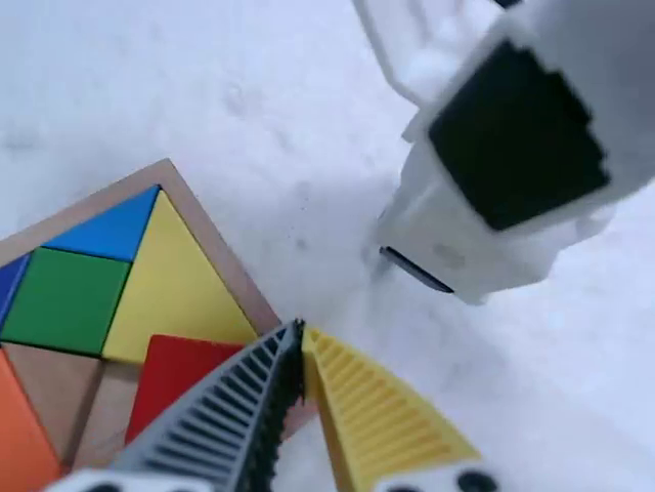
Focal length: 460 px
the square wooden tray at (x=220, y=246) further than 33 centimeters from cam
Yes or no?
No
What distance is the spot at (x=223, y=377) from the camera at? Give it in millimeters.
103 millimeters
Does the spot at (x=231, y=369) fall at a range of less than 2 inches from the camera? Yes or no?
No
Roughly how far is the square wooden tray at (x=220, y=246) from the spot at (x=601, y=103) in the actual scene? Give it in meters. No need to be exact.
0.15 meters
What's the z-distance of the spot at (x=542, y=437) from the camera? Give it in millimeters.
182 millimeters
